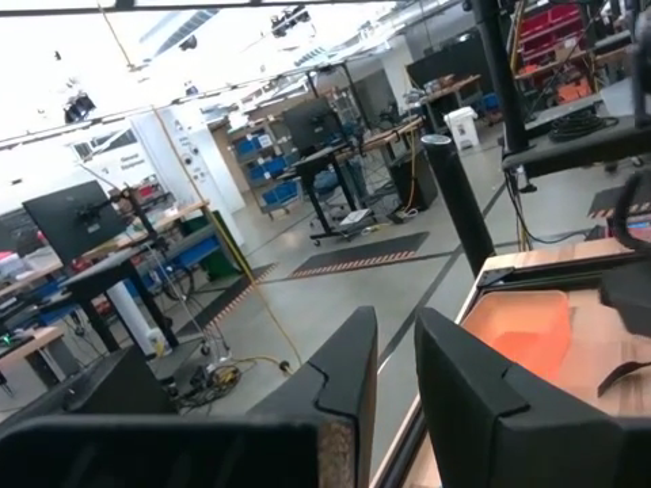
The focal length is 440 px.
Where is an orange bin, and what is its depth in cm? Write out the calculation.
Pixel: (517, 320)
Edge pixels: (485, 295), (569, 345)
Apparent span = sqrt((569 - 485)^2 + (345 - 295)^2) = 98 px
Actual span ≈ 13.5 cm
Distance = focal length * actual span / apparent span = 440 * 13.5 / 98 = 60.6 cm
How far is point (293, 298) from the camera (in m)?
3.722
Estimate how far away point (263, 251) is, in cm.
554.2
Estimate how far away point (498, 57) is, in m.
1.022
